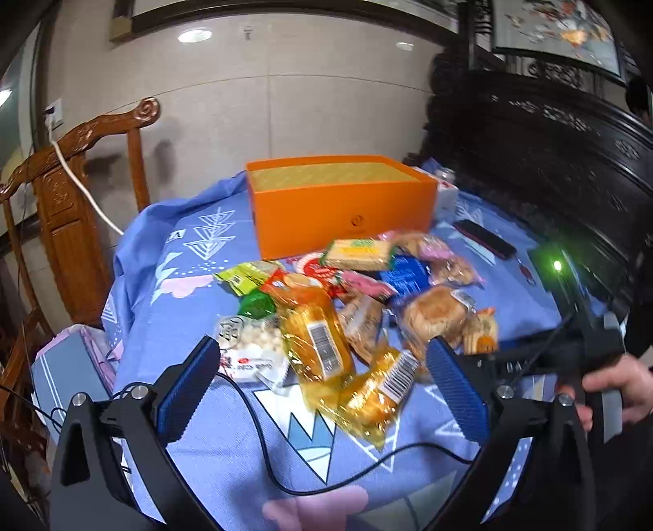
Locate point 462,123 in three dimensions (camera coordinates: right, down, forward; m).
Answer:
(0.437, -0.456, 0.605)

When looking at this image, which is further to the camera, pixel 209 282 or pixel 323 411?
pixel 209 282

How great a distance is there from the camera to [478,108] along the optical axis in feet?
1.715

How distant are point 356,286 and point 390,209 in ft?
0.618

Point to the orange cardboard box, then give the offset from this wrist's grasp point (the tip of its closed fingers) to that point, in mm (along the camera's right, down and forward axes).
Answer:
[343, 208], offset (31, -128, 250)

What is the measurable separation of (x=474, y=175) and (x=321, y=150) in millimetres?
458

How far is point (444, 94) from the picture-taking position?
1.784ft

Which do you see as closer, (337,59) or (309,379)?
(309,379)

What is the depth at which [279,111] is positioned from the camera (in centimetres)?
55.1

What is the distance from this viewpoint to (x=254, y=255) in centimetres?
41.0

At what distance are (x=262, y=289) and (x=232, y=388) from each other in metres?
0.115

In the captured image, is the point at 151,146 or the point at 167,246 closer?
the point at 167,246

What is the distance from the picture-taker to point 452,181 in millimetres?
622

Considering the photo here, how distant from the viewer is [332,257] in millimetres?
345

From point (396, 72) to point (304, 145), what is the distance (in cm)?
37.0

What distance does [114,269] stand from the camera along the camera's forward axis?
1.299ft

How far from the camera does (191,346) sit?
0.848ft

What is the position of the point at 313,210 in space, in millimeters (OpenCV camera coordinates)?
(-14, -87, 365)
